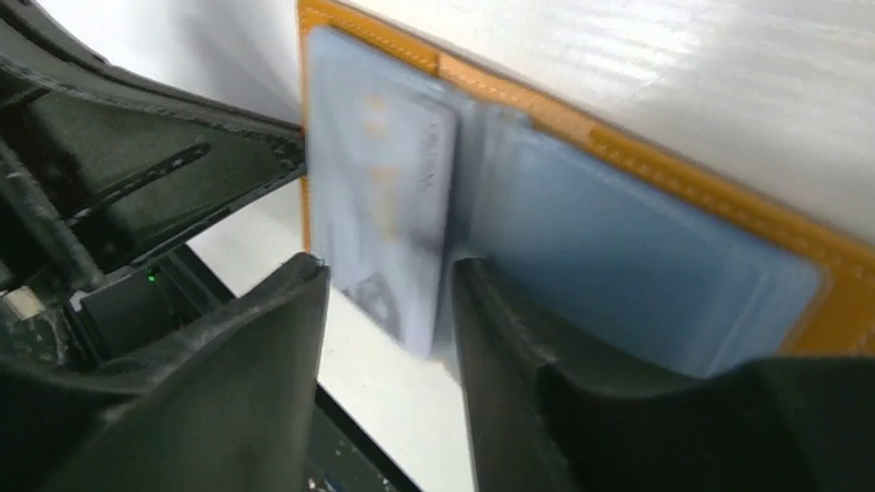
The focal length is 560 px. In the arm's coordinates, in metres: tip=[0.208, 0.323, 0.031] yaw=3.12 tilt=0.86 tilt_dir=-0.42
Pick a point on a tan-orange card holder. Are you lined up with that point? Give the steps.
Tan-orange card holder: pixel (870, 307)
Going straight down, the gripper lands at: (416, 253)
Gap right in the image ≈ 0.090 m
Gap up in the image ≈ 0.036 m (as if seen from straight overhead; perspective puts the point's pixel below the landing spot)
Image right, in the arm's axes = (cos(yaw), sin(yaw)) = (cos(3.12), sin(3.12)) = (-1.000, 0.022)
Image up, in the arm's axes = (-sin(yaw), cos(yaw)) = (-0.022, -1.000)
Move = gap right · image right + gap up · image up = 0.090 · (-1.000, 0.022) + 0.036 · (-0.022, -1.000) = (-0.091, -0.034) m
Target = tip + move = (0.208, 0.323) + (-0.091, -0.034) = (0.117, 0.289) m
Length of the move = √((-0.091)² + (-0.034)²) = 0.097 m
Lined up (within 0.02 m)? 0.097 ≥ 0.02, so no
